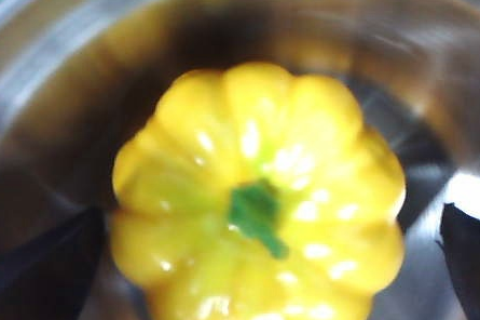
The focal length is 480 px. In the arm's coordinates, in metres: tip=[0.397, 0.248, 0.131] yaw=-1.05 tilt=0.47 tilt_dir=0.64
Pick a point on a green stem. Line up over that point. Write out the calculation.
Green stem: at (255, 208)
Going straight down, the gripper lands at: (275, 221)
Error right in the image ~ -0.004 m
Error up in the image ~ 0.005 m
Image right, in the arm's axes = (cos(yaw), sin(yaw)) = (cos(-1.05), sin(-1.05)) = (0.498, -0.867)
Image up, in the arm's axes = (-sin(yaw), cos(yaw)) = (0.867, 0.498)
Move = error right * image right + error up * image up = -0.004 * (0.498, -0.867) + 0.005 * (0.867, 0.498) = (0.002, 0.006) m
New position = tip + move = (0.397, 0.248) + (0.002, 0.006) = (0.399, 0.254) m
Distance to move = sqrt(0.002**2 + 0.006**2) = 0.006 m
Lined up before the move (within 0.02 m)? 0.006 < 0.02, so yes
